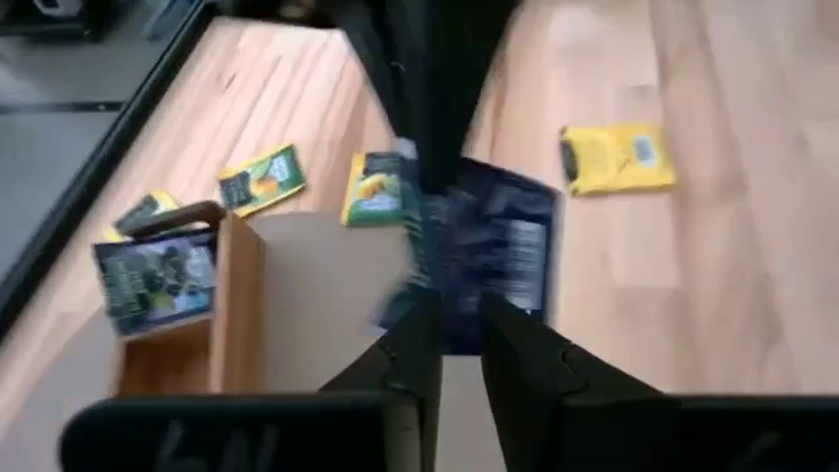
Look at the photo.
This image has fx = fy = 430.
Put a dot at the midpoint of the yellow tea packet at (260, 182) and the dark navy tea packet at (481, 227): is the dark navy tea packet at (481, 227) to the dot's right or left?
Answer:
right
If air were blown at the yellow tea packet at (260, 182) from the outside inward toward the photo's middle, which way would the yellow tea packet at (260, 182) be pushed, left or right?
Answer:
right
Which would a tape measure from the camera show a smaller reading for, the yellow tea packet at (260, 182) or the dark navy tea packet at (481, 227)?
Answer:
the dark navy tea packet
If an editor dragged the two together until they overlapped, respecting occlusion by depth, which of the yellow tea packet at (260, 182) or the dark navy tea packet at (481, 227) would stay fully visible?
Answer:
the dark navy tea packet
